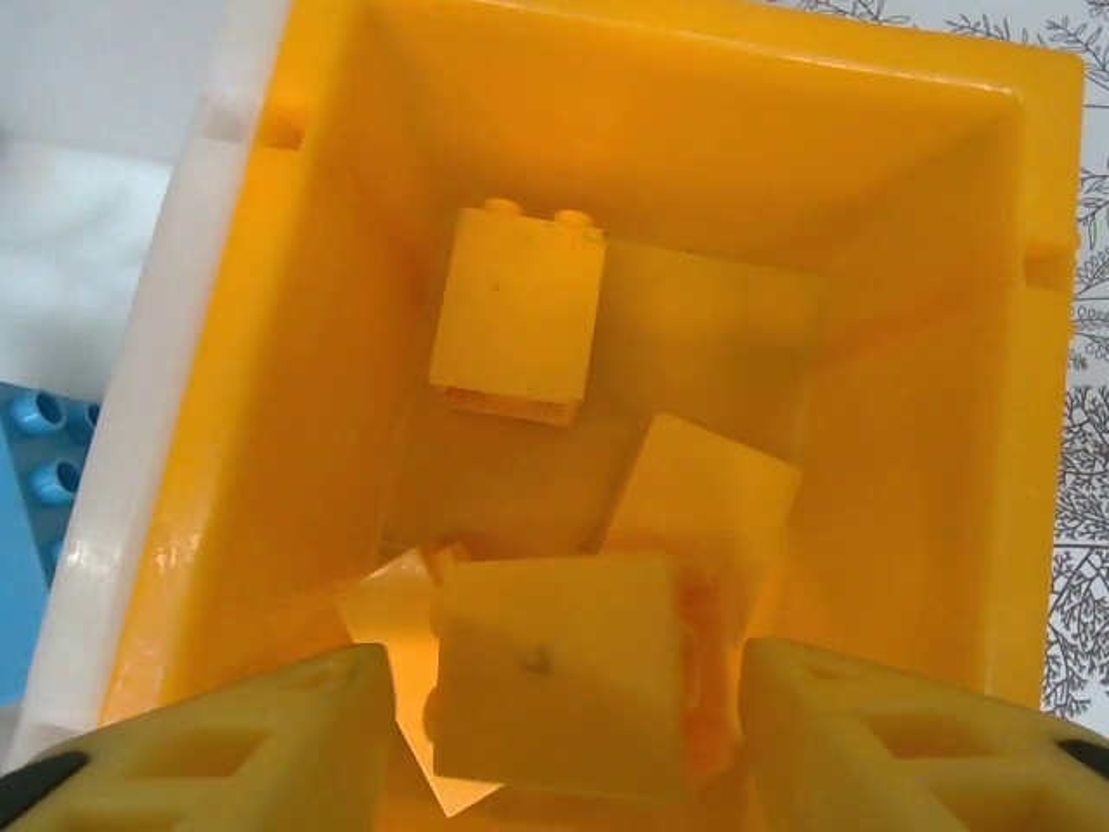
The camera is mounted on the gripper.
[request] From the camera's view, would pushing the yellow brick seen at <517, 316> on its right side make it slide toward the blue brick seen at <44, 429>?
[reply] yes
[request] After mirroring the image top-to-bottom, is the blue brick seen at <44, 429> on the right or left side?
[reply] left
